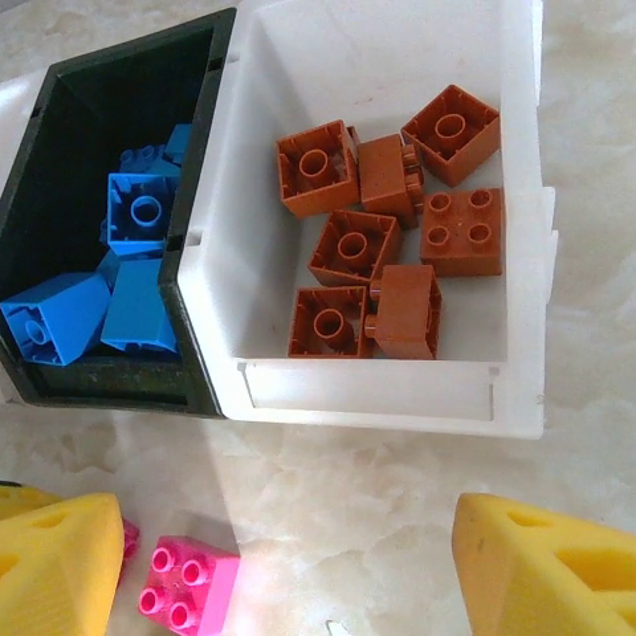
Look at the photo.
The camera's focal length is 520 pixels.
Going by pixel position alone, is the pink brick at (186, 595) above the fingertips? no
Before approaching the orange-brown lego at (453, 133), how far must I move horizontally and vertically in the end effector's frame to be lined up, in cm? right 7.7 centimeters and up 4.8 centimeters
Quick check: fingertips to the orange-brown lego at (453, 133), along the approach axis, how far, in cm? roughly 18.2 centimeters
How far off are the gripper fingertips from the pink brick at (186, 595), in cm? roughly 14.4 centimeters
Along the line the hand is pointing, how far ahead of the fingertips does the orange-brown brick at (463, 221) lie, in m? roughly 0.141 meters
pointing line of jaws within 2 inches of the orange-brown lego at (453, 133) no
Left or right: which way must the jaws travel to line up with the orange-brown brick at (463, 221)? right
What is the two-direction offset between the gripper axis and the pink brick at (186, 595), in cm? left 4.0 centimeters and down 11.8 centimeters
